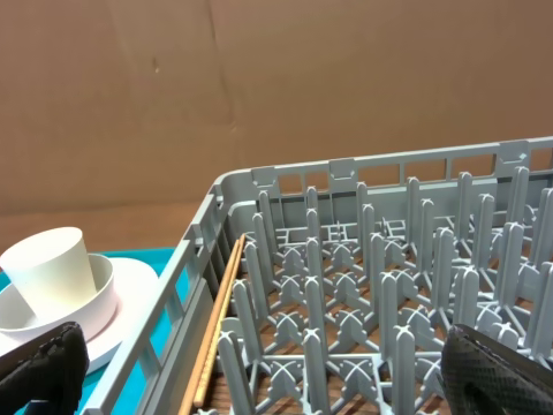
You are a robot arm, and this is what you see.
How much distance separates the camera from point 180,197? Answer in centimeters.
66.7 centimeters.
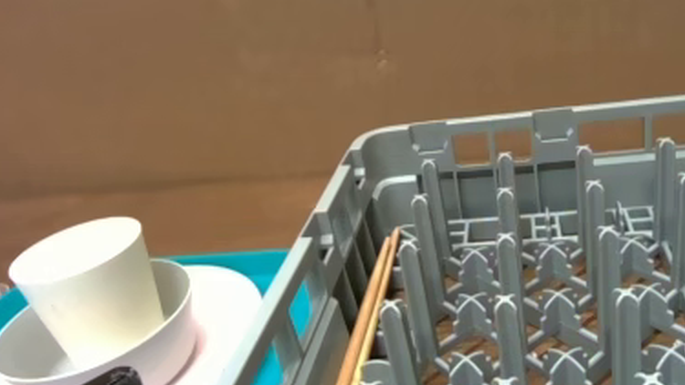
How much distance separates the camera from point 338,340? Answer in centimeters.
35.1 centimeters.
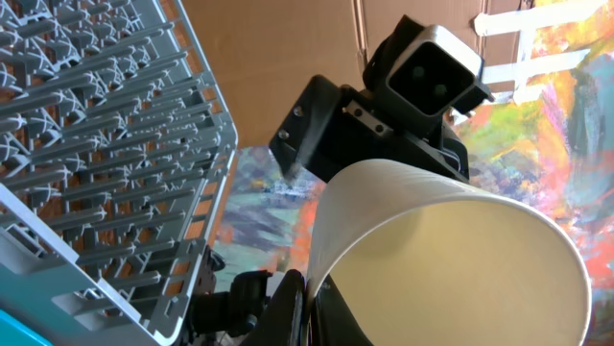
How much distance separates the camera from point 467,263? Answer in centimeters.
13.1 centimeters.
